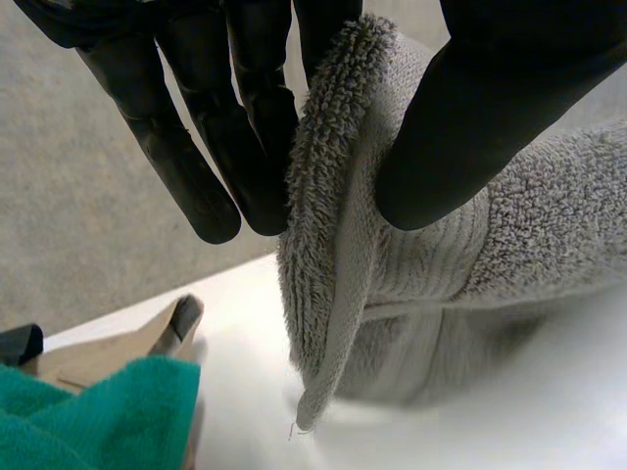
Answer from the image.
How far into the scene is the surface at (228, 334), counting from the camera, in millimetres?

473 millimetres

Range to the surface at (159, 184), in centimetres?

57.4 centimetres

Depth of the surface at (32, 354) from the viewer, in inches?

13.8 inches

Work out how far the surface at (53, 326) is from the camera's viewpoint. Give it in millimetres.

585 millimetres

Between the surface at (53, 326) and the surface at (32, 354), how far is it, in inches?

10.8 inches

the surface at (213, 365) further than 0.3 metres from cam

yep

